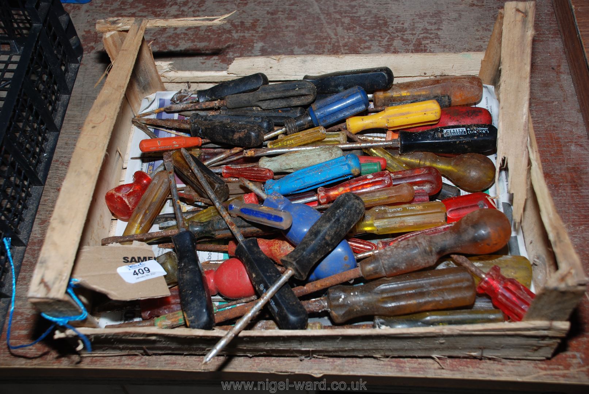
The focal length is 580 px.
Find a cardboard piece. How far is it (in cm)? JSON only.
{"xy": [107, 275], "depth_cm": 47.4}
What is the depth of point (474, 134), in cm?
55.6
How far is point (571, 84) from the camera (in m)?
0.661
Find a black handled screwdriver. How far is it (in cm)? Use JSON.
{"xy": [254, 98], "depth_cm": 60.6}
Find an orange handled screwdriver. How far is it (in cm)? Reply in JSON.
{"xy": [169, 143], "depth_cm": 58.2}
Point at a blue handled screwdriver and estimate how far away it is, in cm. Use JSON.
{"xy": [326, 112], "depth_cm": 58.1}
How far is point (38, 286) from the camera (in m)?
0.431
